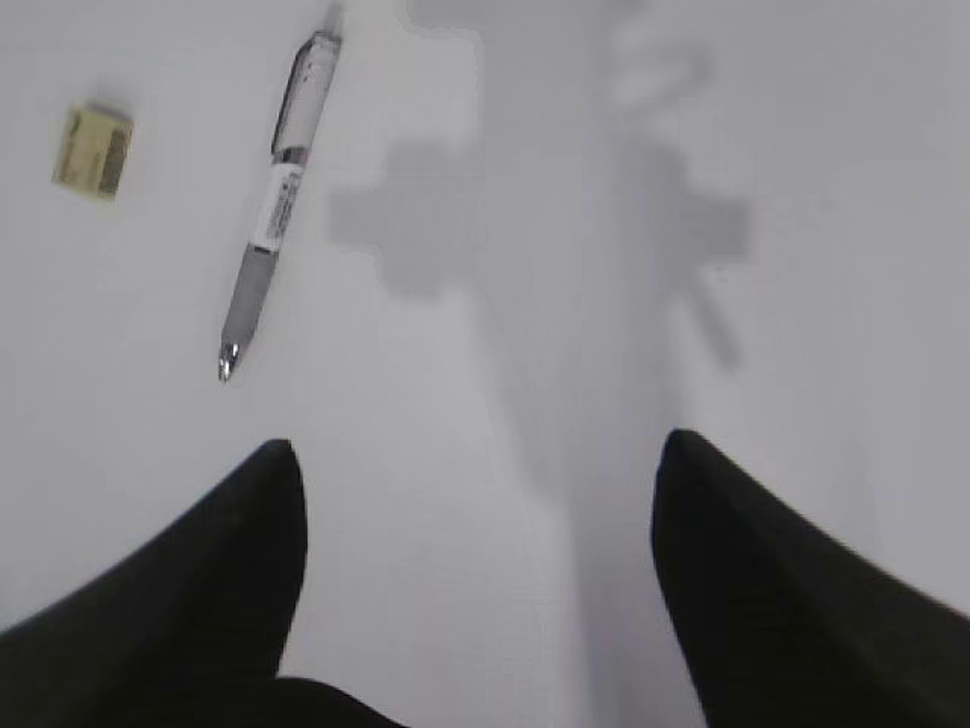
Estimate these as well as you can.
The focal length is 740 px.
(1) In the tool frame, what's the up-or-down component of the offset to the yellow eraser at (96, 143) from the tool axis? A rough figure will do.
Solution: Up by 2 centimetres
(2) How far do I shift left or right to line up with the yellow eraser at (96, 143)? A rough figure will do.
Solution: Left by 14 centimetres
(3) from the fingertips, is the grey pen at (314, 64) under 10 centimetres away
True or false?
Solution: False
(4) Determine the axial distance between the fingertips and the yellow eraser at (96, 143). A rough figure will do.
Solution: 20 centimetres
